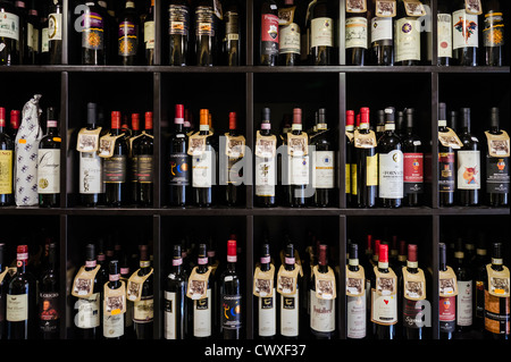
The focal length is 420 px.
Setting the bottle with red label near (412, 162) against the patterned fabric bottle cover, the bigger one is the patterned fabric bottle cover.
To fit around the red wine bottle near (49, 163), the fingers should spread 0.06 m.
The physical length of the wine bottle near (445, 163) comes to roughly 0.31 m.
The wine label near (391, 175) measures 0.07 m across.
